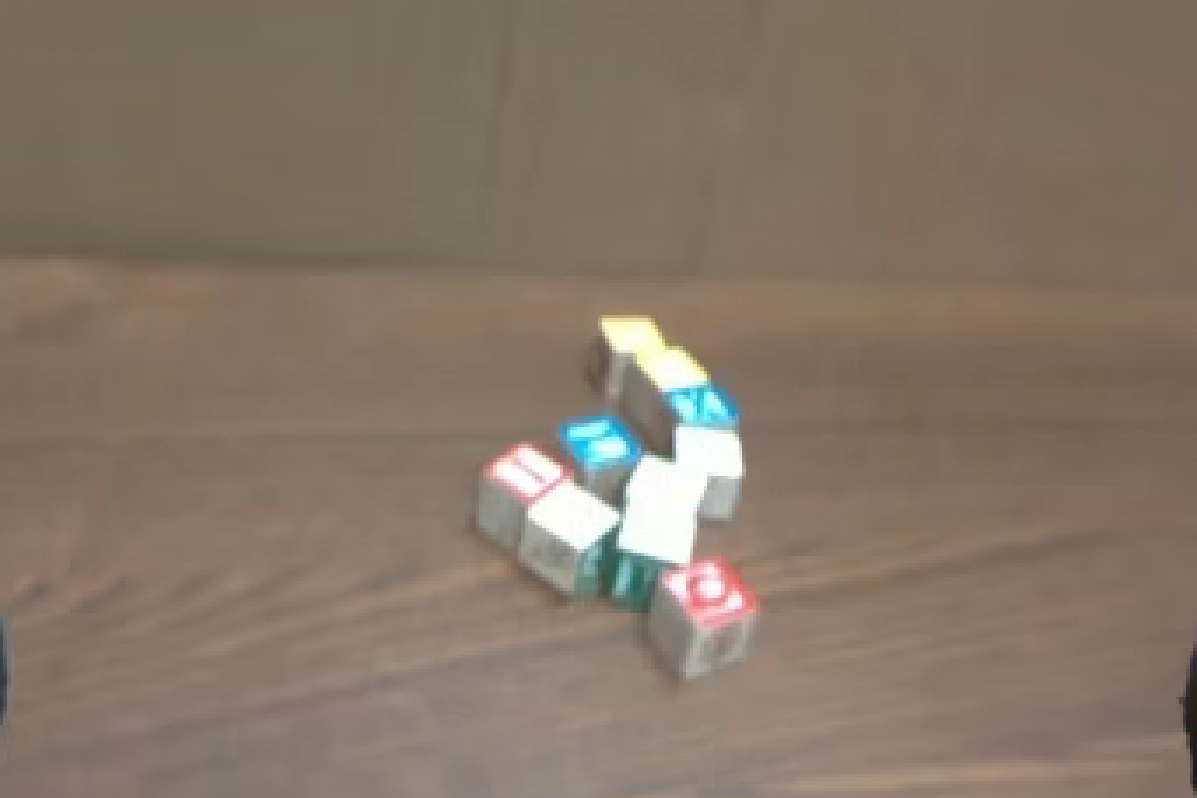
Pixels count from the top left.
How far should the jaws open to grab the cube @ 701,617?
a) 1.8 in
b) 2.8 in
a
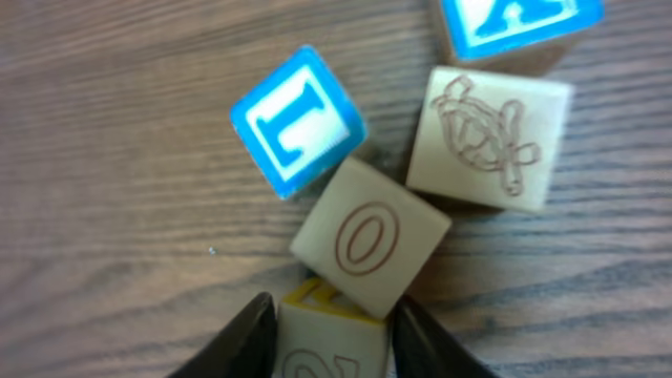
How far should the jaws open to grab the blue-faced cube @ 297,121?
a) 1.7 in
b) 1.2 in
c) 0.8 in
b
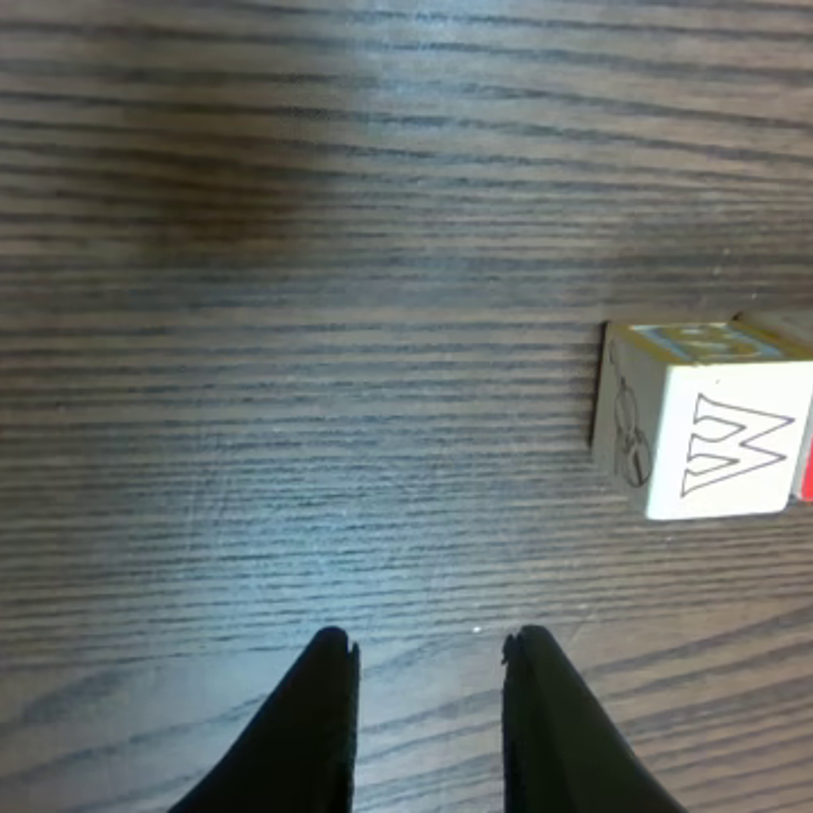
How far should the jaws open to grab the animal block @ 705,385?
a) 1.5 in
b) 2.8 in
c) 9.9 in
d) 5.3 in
a
